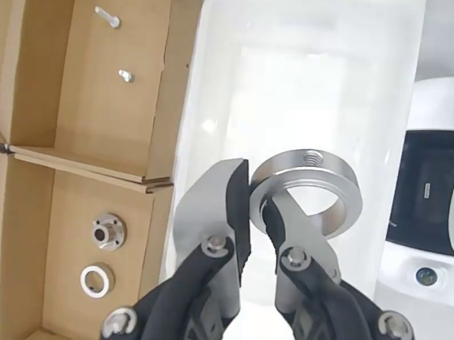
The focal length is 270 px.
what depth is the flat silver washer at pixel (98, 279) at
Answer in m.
approximately 0.42 m

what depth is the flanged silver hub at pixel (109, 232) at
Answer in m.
approximately 0.39 m

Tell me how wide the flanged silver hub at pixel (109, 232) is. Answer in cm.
approximately 5 cm

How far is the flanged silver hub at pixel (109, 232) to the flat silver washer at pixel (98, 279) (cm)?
approximately 9 cm

